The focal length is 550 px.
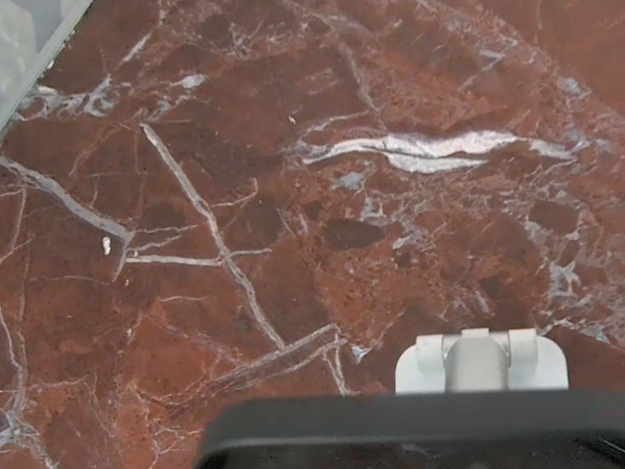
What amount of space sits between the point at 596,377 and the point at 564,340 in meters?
0.018

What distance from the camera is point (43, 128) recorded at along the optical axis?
1.104 feet

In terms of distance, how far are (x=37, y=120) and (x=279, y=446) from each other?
0.311 metres

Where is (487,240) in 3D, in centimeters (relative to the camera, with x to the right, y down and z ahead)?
(7.6, 0.2, 22.8)

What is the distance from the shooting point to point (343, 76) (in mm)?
287

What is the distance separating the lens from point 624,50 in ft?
0.790

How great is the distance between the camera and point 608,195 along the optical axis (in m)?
0.217

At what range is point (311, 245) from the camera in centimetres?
25.5

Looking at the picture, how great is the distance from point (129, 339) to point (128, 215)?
2.36 inches

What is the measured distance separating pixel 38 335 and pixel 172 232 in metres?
0.077

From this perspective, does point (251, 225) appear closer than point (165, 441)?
No

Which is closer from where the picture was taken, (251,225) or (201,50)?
(251,225)

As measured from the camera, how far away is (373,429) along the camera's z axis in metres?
0.071

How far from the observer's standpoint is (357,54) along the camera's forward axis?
0.289m

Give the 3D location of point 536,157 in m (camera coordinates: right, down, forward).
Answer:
(0.101, -0.032, 0.235)

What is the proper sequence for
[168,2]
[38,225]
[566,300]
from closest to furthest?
[566,300]
[38,225]
[168,2]

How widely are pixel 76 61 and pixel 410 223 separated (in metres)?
0.216

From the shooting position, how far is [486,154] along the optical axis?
244 millimetres

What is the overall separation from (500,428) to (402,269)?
172 mm

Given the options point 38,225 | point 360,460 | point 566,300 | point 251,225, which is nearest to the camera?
point 360,460

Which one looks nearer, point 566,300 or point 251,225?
point 566,300

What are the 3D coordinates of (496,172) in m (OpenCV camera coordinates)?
(0.083, -0.026, 0.239)

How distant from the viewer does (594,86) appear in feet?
0.784
